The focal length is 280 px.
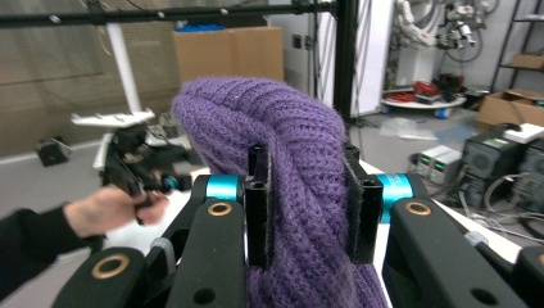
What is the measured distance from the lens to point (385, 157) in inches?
80.18

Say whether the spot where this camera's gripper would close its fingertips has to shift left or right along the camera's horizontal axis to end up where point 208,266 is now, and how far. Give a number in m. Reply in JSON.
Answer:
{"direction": "left", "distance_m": 0.021}

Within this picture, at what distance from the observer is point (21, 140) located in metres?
2.086

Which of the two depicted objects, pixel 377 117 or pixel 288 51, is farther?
pixel 377 117

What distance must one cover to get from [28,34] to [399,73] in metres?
3.184

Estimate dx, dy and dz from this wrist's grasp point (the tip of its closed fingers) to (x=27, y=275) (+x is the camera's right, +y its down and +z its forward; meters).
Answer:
(-0.358, 0.168, 0.283)

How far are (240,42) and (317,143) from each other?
1.912 meters

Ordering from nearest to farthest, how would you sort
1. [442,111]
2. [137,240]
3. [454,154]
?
[137,240], [454,154], [442,111]

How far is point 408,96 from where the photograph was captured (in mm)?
2761

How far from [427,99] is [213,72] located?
2043 mm

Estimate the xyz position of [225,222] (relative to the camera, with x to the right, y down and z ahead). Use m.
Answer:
(-0.011, 0.016, 0.064)

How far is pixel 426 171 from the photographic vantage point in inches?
68.83

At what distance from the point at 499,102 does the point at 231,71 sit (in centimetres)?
207.6

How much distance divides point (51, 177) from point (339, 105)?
2.012 m

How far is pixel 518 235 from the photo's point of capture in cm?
131.4

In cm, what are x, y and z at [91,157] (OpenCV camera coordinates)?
(-142.9, 3.1, 219.4)

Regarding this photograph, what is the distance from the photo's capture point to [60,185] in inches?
72.88

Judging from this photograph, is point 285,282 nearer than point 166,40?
Yes

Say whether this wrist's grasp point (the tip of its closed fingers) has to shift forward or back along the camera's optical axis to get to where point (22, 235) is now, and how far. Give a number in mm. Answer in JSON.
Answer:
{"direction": "forward", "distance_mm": 275}

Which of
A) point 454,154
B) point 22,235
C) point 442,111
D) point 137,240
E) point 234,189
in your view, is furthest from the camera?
point 442,111

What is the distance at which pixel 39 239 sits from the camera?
1.307ft

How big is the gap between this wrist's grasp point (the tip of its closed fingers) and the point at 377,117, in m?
2.855

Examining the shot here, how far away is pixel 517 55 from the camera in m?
2.434

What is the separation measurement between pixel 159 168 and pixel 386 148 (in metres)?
2.067

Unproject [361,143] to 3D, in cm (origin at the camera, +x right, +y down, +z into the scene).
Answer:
(72.4, -8.3, 227.0)

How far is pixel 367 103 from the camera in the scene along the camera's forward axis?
2.576m

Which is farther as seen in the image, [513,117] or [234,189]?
[513,117]
